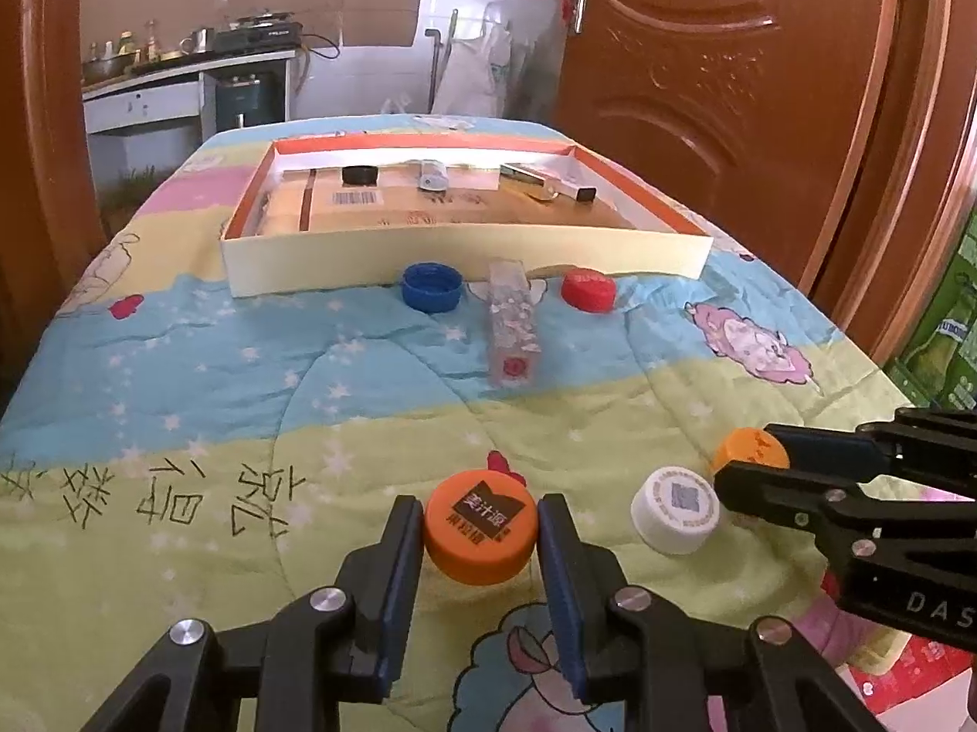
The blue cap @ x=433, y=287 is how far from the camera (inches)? About 9.4 inches from the camera.
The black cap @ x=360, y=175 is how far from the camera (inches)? About 13.6 inches from the camera.
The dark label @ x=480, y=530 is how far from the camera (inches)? About 4.4 inches from the camera.
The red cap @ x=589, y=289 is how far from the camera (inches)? About 9.6 inches from the camera.
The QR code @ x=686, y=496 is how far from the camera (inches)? About 5.7 inches from the camera.
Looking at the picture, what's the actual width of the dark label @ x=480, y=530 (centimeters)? Roughly 1.4 centimeters.
